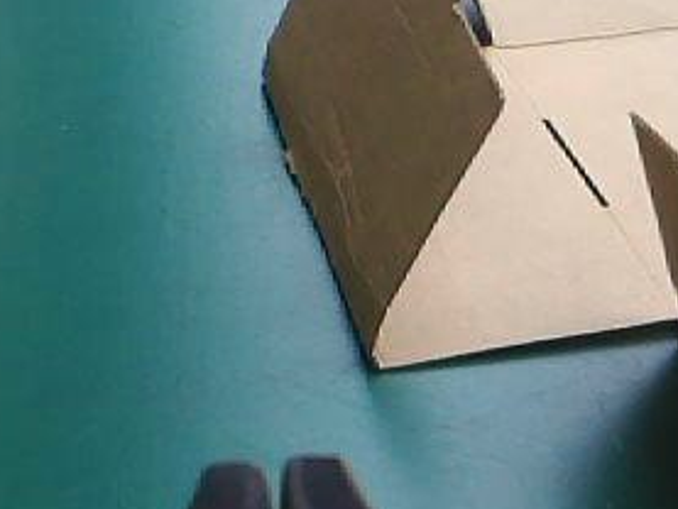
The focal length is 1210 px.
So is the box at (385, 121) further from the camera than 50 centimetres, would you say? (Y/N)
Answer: N
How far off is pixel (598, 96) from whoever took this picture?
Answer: 50.8 centimetres
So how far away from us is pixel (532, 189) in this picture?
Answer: 46.0 centimetres
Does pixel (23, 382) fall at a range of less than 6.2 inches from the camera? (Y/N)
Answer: N
